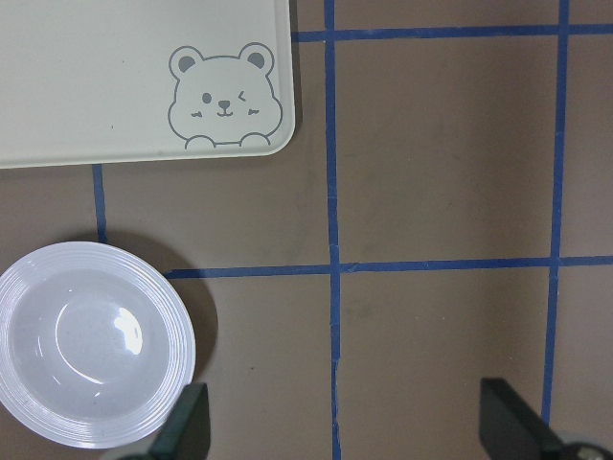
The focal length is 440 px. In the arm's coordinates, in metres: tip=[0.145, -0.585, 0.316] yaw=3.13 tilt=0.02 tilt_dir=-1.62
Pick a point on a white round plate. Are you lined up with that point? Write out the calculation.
White round plate: at (99, 347)
Spot straight below the gripper: (320, 262)
Gap right in the image ~ -0.241 m
Gap up in the image ~ -0.089 m
Image right, in the arm's axes = (cos(yaw), sin(yaw)) = (cos(3.13), sin(3.13)) = (-1.000, 0.012)
Image up, in the arm's axes = (-sin(yaw), cos(yaw)) = (-0.012, -1.000)
Move = gap right * image right + gap up * image up = -0.241 * (-1.000, 0.012) + (-0.089) * (-0.012, -1.000) = (0.242, 0.086) m
New position = tip + move = (0.145, -0.585) + (0.242, 0.086) = (0.387, -0.499) m
Distance to move = sqrt(0.242**2 + 0.086**2) = 0.257 m
Lined up (within 0.02 m)? 0.257 >= 0.02, so no
